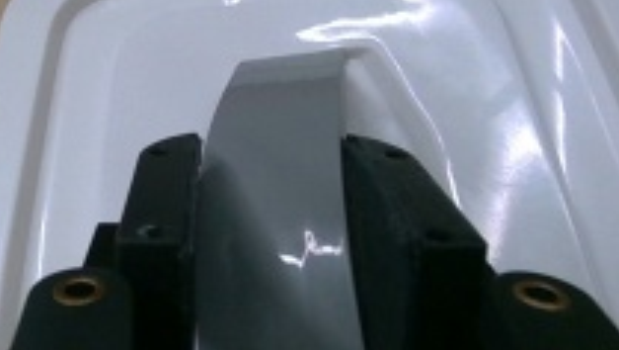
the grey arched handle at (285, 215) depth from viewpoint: 0.086 metres
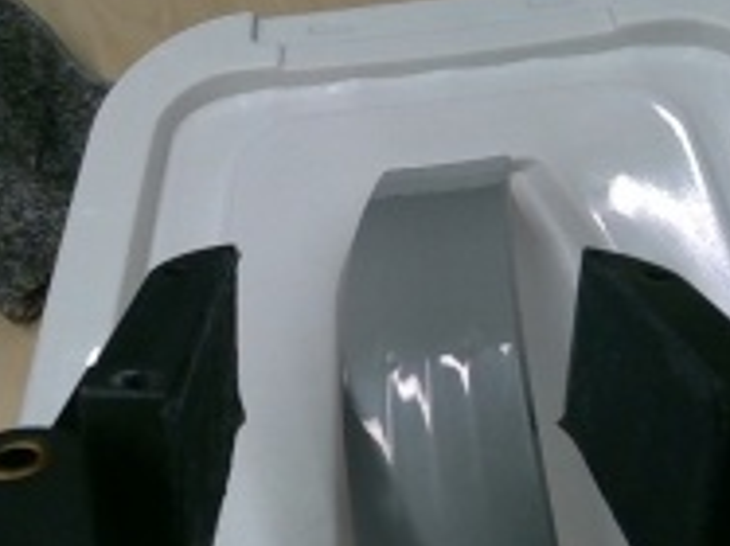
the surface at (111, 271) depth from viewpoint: 0.183 metres
